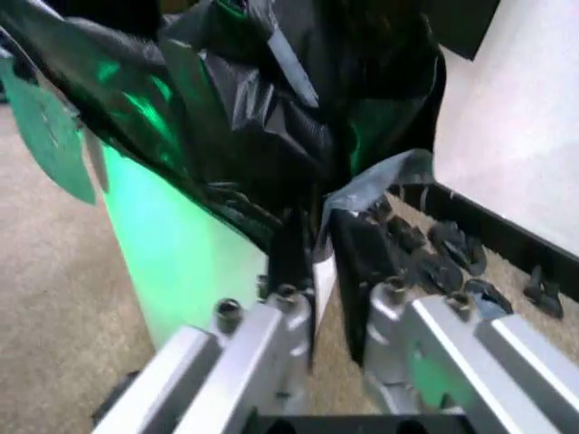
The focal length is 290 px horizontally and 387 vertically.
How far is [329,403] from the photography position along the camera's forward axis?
1.059 ft

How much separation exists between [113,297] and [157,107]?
0.310m

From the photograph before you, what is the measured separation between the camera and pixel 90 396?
0.293 m

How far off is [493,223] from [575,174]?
11.2cm

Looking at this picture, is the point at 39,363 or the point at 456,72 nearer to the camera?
the point at 39,363

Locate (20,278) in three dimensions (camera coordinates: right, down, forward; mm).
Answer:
(-328, 55, 359)

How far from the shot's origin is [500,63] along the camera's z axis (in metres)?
0.402

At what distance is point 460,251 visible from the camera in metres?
0.480

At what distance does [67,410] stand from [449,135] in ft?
1.858

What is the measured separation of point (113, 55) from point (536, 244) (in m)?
0.584

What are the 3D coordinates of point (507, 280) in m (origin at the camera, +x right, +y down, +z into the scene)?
(0.352, 0.074, 0.464)

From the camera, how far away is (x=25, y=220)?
410 millimetres

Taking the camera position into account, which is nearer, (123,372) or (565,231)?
(123,372)

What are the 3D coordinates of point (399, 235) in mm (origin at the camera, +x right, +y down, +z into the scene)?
(188, 20, 490)

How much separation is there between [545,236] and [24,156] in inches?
33.07

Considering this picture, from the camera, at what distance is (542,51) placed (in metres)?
0.374

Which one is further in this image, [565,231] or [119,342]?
[565,231]

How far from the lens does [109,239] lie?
0.409 meters

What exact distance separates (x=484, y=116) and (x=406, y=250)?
18.7 cm

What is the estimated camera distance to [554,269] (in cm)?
45.9

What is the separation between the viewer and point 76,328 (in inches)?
13.02
